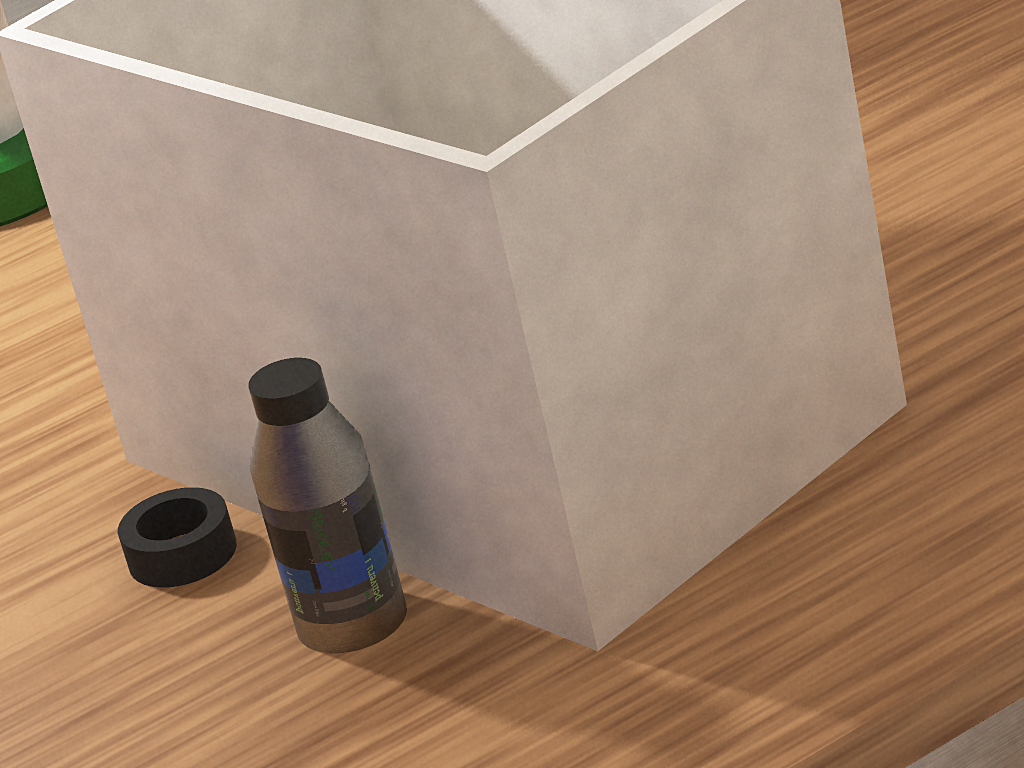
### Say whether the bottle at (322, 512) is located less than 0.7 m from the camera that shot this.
nope

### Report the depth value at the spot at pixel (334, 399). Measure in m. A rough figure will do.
1.4

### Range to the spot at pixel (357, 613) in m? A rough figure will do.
1.4

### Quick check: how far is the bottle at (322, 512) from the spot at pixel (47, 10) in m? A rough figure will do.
0.3

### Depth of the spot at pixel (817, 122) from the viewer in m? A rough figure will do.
1.4

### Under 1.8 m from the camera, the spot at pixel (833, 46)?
yep

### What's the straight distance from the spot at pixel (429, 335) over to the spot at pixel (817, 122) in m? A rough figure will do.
0.2

